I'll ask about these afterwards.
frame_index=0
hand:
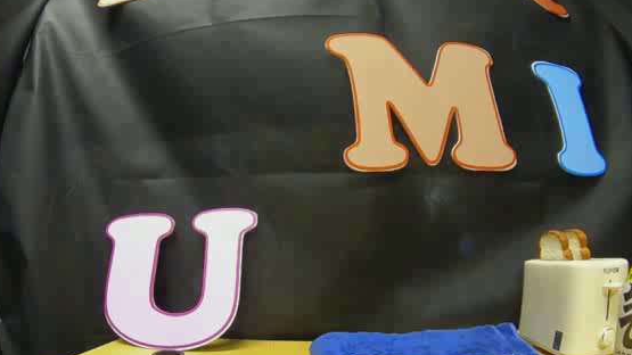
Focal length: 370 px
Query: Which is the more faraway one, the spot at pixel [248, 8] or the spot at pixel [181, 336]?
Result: spot at pixel [248, 8]
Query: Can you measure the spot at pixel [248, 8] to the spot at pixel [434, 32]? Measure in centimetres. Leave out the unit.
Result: 40.3
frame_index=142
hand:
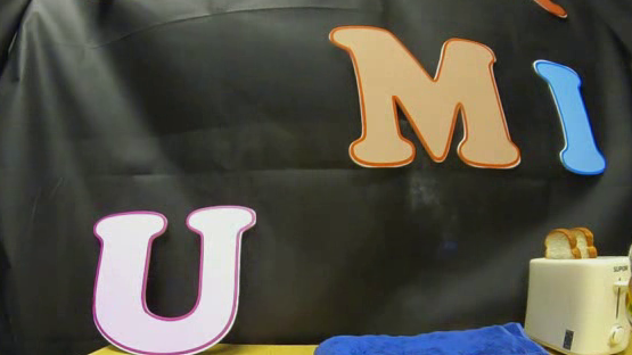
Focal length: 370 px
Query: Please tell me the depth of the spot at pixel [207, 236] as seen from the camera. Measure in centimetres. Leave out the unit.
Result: 59.9
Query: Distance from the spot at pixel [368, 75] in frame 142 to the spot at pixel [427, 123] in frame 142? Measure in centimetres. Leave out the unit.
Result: 14.3
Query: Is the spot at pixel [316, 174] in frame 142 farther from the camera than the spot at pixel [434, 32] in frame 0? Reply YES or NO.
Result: NO.
